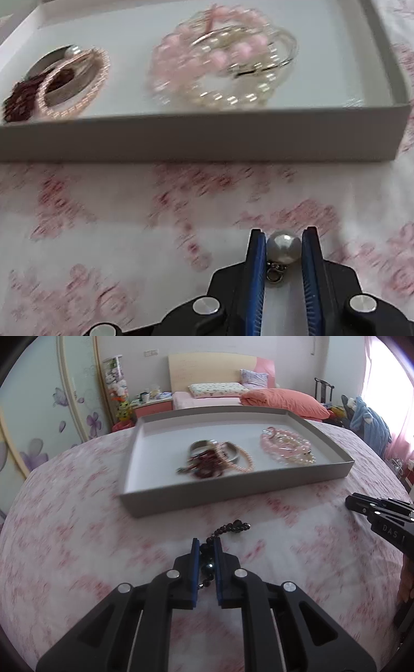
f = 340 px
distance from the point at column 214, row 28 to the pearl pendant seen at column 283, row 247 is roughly 153 millimetres
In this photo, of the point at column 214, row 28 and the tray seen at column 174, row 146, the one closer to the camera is the tray seen at column 174, row 146.
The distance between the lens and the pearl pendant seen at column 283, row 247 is 117 millimetres.
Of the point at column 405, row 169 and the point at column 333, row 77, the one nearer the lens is the point at column 405, row 169.
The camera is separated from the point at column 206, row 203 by 145 millimetres.
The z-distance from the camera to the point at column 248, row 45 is 170 millimetres.
